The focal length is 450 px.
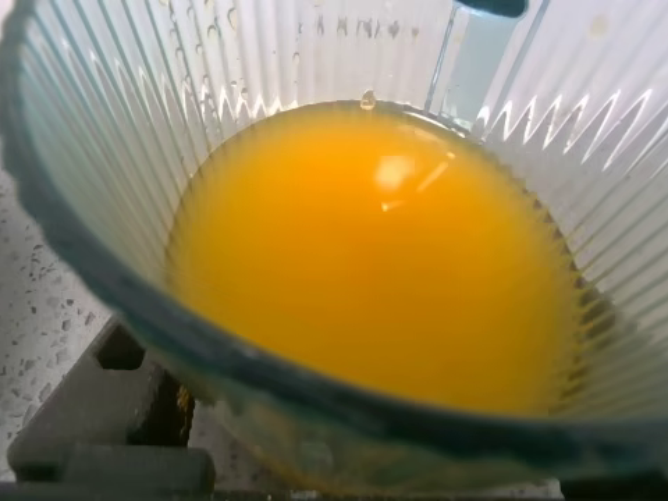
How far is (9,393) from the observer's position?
0.123m

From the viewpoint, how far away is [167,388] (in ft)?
0.258

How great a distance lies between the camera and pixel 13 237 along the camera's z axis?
0.152 metres

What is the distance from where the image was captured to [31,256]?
14.8cm

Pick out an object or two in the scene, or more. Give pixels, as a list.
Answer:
- liquid [366,251]
- cup [89,279]

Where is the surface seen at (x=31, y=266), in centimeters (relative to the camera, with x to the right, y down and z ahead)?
(-10.0, 0.5, 14.6)

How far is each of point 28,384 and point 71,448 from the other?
81 mm

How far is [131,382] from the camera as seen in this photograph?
0.248ft

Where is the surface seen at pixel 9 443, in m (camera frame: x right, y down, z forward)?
(-0.086, 0.051, 0.115)

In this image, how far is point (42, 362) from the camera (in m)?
0.128

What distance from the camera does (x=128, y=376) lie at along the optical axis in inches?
3.00

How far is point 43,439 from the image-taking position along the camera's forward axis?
0.206 ft
